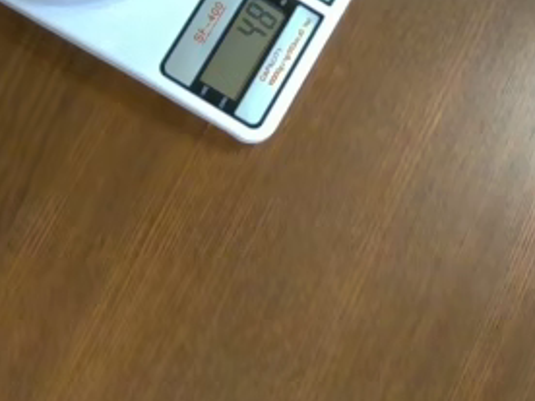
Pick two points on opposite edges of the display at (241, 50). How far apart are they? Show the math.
Actual size ≈ 4.9 cm
Edge pixels: (218, 89), (269, 5)
Size in the image = √((269 − 218)² + (89 − 5)²) = 98 px
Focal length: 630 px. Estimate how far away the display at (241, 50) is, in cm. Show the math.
Depth = focal length × actual size ÷ size in the image = 630 × 4.9 ÷ 98 = 31.5 cm
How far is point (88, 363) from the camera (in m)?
0.30
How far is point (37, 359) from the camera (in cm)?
29.7
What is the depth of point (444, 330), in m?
0.31
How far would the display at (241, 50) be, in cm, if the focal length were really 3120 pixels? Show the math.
Depth = focal length × actual size ÷ size in the image = 3120 × 4.9 ÷ 98 = 156.0 cm
